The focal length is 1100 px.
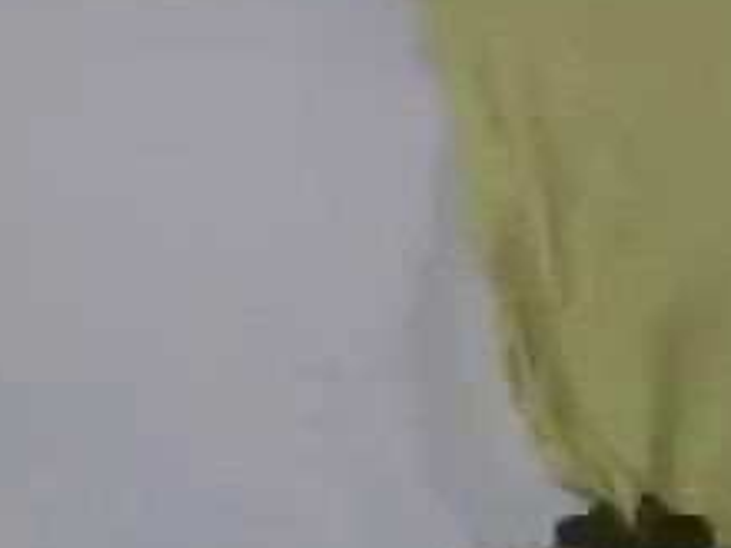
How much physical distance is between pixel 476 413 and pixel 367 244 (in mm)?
76

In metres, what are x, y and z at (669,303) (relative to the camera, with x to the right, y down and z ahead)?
(0.083, 0.008, 0.291)

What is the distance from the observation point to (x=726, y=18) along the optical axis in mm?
464

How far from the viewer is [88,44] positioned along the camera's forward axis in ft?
1.403

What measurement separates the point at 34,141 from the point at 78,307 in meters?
0.093

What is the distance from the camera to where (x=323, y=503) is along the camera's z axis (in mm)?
237

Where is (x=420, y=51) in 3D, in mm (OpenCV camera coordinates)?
(22, -87, 431)

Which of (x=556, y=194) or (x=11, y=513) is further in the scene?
(x=556, y=194)

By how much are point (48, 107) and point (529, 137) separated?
0.522 ft

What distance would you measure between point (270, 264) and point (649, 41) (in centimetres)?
21.1

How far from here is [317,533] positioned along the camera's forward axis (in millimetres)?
230

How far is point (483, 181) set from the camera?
1.119 feet

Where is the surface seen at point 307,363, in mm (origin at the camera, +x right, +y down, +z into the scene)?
(-13, 22, 274)

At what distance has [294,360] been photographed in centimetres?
27.5

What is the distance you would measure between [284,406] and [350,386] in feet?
0.054

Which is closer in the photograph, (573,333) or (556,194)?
(573,333)

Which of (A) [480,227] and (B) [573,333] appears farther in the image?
(A) [480,227]

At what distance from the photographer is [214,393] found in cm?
26.6

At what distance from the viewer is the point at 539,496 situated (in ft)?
0.777

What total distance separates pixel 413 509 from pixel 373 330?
0.063 meters

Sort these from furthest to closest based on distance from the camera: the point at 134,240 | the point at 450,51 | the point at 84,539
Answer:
1. the point at 450,51
2. the point at 134,240
3. the point at 84,539

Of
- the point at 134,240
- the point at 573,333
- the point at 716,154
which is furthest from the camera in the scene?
the point at 716,154

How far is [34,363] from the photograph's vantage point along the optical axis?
27.6 centimetres
